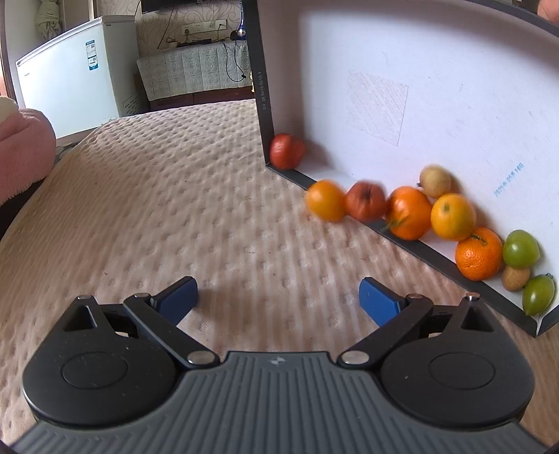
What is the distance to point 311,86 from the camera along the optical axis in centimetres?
21.3

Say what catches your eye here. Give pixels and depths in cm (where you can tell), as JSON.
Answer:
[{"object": "pink cushion", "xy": [24, 149]}, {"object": "white freezer", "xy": [70, 73]}, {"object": "red tomato", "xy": [365, 202], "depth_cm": 17.8}, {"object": "quilted mattress", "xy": [174, 209], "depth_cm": 22.0}]

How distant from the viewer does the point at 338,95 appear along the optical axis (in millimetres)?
198

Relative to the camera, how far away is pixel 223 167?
0.270 m

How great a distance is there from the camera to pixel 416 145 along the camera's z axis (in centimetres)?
16.6

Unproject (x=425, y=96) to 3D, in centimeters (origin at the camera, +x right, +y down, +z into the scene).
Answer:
(9.8, -8.2, 14.0)

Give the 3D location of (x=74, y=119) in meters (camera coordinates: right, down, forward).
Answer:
(-1.379, -0.671, 1.262)

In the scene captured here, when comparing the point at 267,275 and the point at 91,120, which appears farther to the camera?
the point at 91,120

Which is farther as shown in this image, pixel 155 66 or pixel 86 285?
pixel 155 66

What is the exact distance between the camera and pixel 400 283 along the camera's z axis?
0.530ft

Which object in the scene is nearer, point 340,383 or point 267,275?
point 340,383

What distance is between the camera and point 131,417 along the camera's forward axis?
0.033 meters

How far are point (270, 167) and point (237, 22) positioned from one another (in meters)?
1.946

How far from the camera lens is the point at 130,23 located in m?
1.249

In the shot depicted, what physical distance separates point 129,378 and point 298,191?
211 mm

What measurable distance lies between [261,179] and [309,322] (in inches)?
5.94

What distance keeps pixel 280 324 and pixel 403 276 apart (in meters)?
0.091

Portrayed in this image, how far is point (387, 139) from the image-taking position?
0.184 m
